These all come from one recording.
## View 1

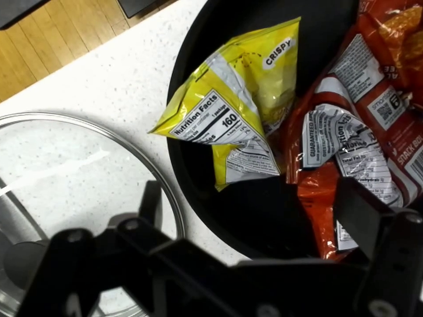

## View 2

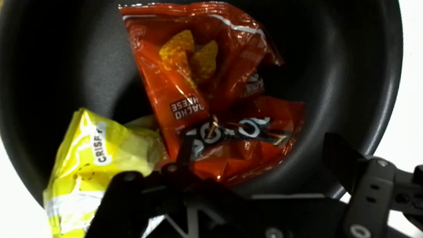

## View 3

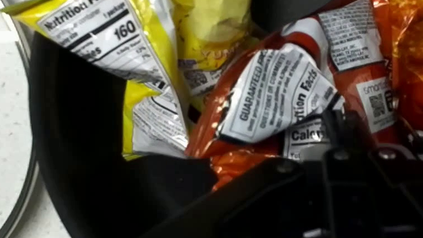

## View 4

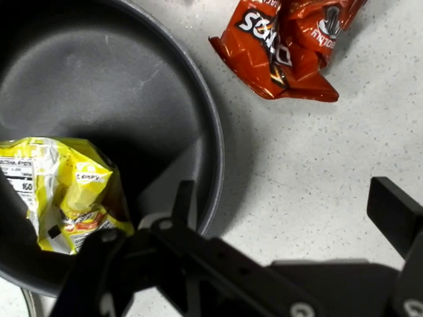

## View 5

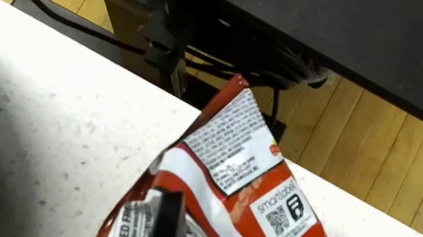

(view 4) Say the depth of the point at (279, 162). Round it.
32 cm.
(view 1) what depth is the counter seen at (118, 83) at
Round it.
30 cm.
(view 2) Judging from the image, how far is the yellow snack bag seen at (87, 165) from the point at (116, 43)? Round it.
10 cm.
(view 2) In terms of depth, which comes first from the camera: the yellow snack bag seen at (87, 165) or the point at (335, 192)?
The yellow snack bag seen at (87, 165).
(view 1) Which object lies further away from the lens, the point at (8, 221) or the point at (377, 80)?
The point at (8, 221).
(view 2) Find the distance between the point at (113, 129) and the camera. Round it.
13 cm.
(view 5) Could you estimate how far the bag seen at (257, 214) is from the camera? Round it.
20 cm.
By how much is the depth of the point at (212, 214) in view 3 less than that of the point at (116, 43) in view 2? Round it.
9 cm.
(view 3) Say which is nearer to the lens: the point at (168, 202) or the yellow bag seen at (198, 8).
The yellow bag seen at (198, 8).
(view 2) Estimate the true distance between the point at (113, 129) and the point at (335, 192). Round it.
20 cm.
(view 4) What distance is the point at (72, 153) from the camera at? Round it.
26 cm.
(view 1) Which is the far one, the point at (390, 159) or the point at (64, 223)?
The point at (64, 223).
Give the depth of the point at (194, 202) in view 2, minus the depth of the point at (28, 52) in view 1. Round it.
-102 cm.
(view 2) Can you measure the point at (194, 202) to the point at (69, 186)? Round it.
8 cm.
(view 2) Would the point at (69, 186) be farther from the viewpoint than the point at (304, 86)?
Nope.
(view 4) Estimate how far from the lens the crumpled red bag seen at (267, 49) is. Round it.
26 cm.
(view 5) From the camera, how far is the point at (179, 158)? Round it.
19 cm.
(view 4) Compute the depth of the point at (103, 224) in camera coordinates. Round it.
31 cm.
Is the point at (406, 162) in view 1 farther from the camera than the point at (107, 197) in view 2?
Yep.
